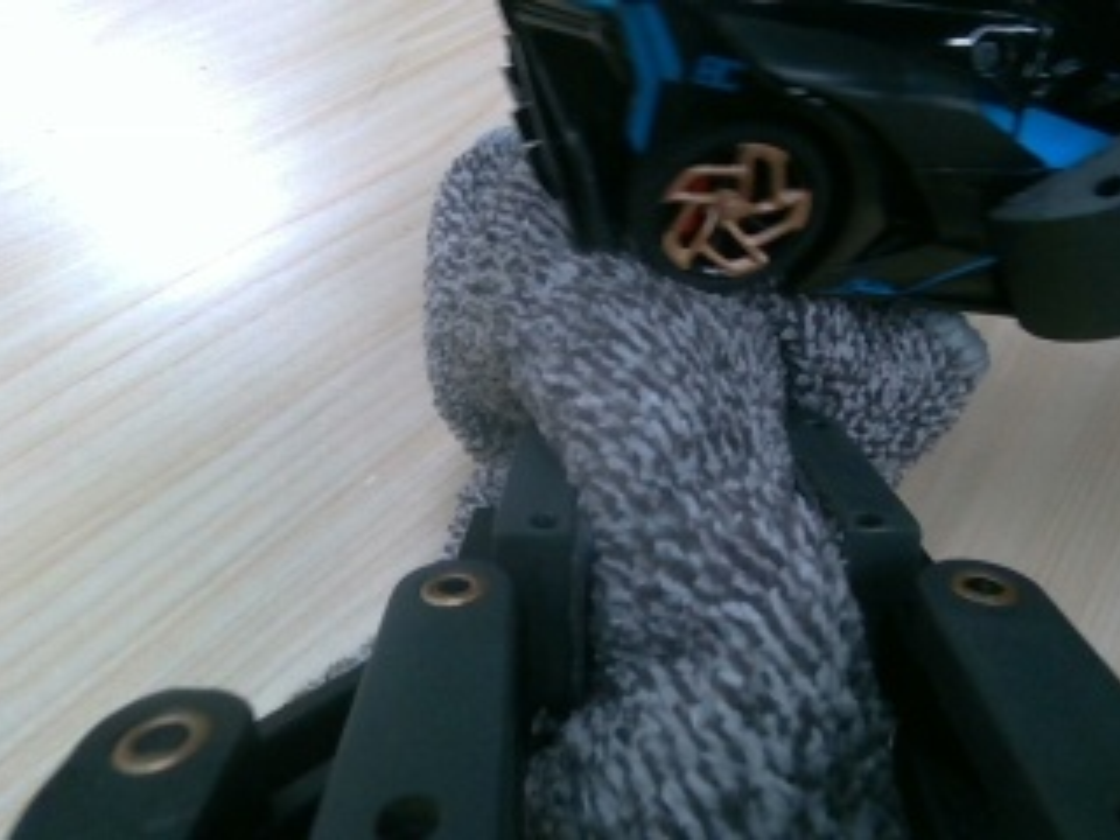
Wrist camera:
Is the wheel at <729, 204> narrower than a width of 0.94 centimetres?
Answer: no
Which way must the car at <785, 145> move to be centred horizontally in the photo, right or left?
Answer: left
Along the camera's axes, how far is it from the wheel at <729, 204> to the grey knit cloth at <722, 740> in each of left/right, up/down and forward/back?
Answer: 0.4 centimetres to the left, then 4.9 centimetres down, then 2.3 centimetres back
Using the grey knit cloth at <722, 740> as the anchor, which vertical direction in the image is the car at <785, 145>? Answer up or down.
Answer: up
